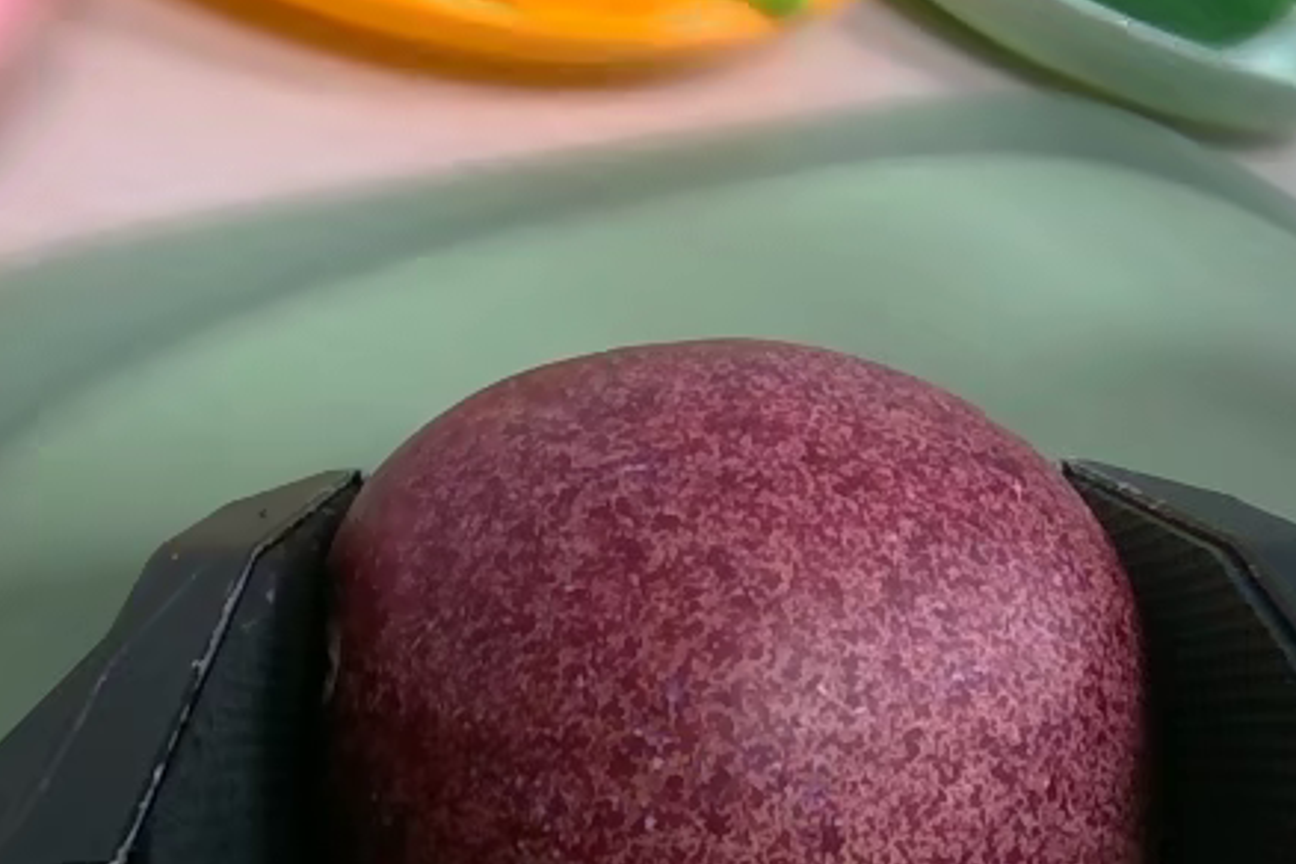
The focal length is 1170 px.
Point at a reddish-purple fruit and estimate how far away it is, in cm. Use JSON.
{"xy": [735, 776], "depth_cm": 6.9}
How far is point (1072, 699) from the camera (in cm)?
7.6
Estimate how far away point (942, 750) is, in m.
0.07
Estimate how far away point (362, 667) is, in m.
0.08
